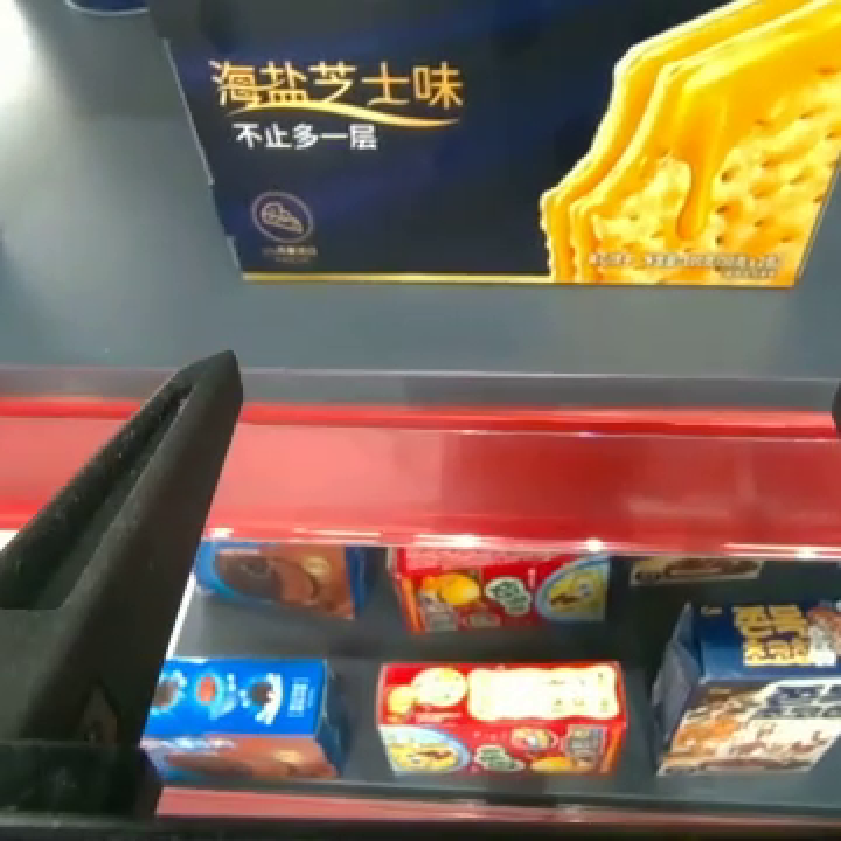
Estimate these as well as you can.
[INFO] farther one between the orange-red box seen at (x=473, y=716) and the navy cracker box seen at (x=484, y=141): orange-red box
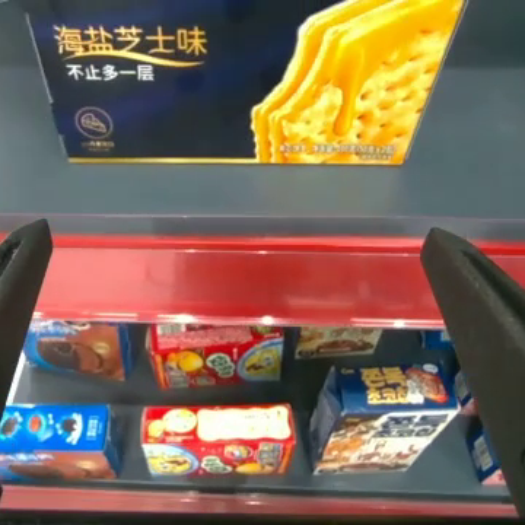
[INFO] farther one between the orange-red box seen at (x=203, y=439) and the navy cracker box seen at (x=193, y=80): orange-red box
